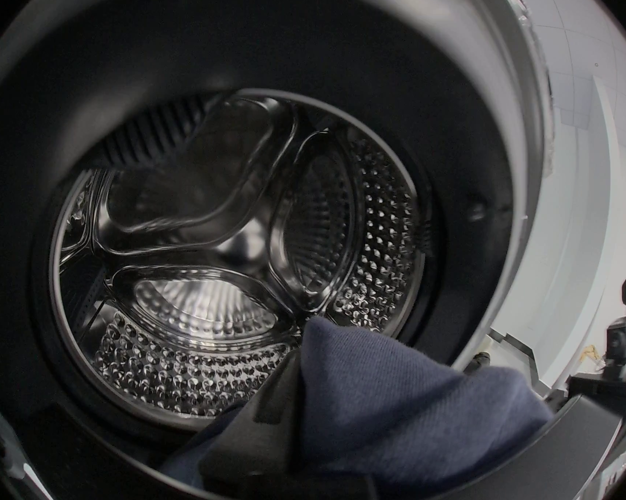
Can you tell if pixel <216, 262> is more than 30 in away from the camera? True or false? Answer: False
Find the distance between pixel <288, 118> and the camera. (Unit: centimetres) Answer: About 27.5 cm.
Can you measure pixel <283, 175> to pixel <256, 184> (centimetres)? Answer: Somewhere around 5.0 cm.
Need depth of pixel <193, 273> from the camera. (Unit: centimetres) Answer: The camera is 28.8 cm from pixel <193, 273>.
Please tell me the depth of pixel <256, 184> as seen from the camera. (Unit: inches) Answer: About 10.9 in.
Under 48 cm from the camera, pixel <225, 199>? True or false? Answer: True
